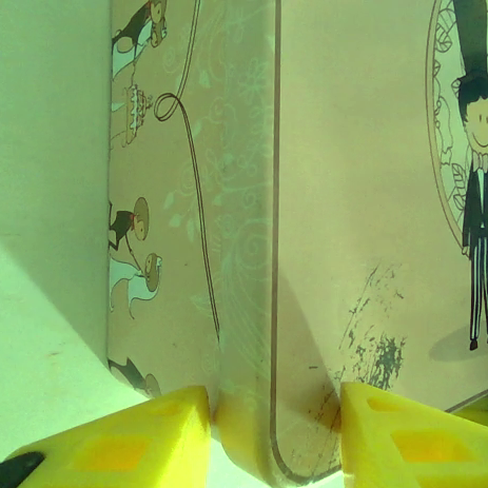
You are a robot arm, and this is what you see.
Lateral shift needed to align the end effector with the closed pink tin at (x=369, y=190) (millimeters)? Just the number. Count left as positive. -24
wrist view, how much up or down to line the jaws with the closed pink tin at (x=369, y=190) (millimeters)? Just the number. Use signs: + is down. -41
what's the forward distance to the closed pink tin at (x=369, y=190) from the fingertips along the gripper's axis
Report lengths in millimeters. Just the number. 30
